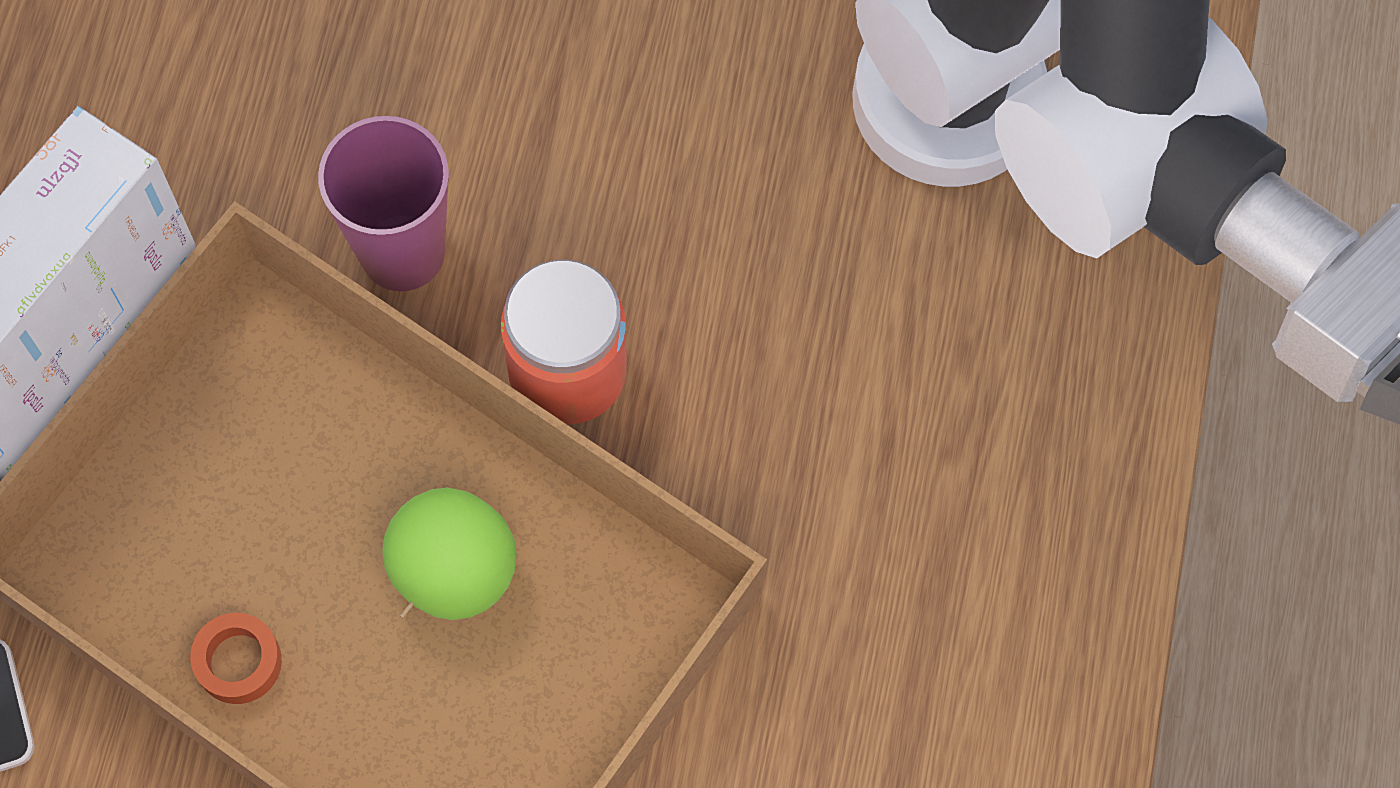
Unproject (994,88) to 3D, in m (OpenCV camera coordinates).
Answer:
(0.172, -0.179, 1.417)

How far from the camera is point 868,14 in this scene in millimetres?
1427

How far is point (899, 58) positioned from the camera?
56.09 inches

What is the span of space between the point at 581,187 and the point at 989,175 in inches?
10.05

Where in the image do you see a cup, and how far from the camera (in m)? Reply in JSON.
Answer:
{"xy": [389, 194], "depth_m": 1.477}

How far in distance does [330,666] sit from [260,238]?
257mm

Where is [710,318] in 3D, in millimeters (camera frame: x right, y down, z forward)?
(6, -46, 1488)

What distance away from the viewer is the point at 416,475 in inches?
56.99

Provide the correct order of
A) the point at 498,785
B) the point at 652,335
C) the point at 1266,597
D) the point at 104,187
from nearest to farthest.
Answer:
the point at 104,187 < the point at 498,785 < the point at 652,335 < the point at 1266,597

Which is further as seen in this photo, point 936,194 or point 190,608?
point 936,194

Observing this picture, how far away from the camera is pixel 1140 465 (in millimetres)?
1462

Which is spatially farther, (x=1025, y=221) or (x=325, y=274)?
(x=1025, y=221)

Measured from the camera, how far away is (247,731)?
4.574 ft

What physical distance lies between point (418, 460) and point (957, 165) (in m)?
0.376

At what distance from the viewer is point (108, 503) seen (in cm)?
143.8

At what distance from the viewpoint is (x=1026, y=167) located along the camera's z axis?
1.222 meters

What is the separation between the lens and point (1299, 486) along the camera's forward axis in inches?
86.00

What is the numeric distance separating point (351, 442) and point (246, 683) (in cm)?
16.1
